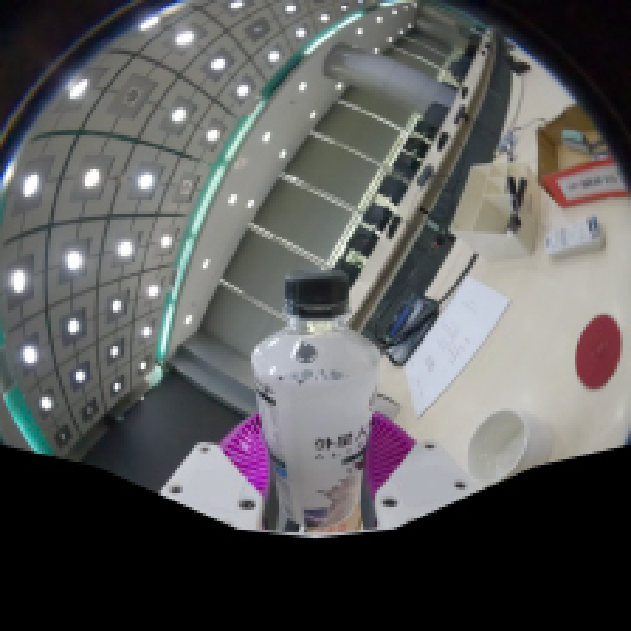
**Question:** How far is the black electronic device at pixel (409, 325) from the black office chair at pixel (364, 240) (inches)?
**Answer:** Straight line: 167.6 inches.

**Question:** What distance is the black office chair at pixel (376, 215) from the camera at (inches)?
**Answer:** That's 179.1 inches.

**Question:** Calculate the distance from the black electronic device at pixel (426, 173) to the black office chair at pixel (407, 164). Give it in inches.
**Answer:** The distance is about 143.3 inches.

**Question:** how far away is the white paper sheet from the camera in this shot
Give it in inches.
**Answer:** Looks like 17.6 inches.

